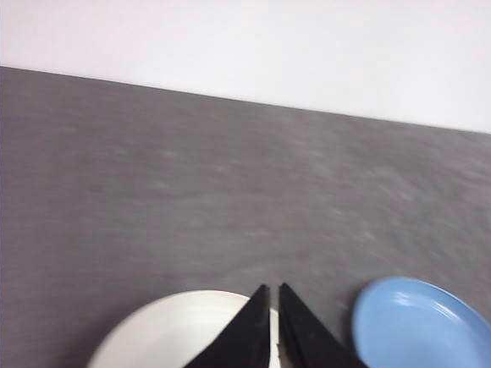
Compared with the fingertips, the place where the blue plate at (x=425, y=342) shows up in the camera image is lower.
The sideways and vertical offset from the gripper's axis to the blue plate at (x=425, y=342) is 17.2 cm to the right and 23.4 cm down.
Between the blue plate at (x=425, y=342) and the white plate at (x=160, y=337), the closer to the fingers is the white plate.
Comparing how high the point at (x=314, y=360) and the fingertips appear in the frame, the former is lower.
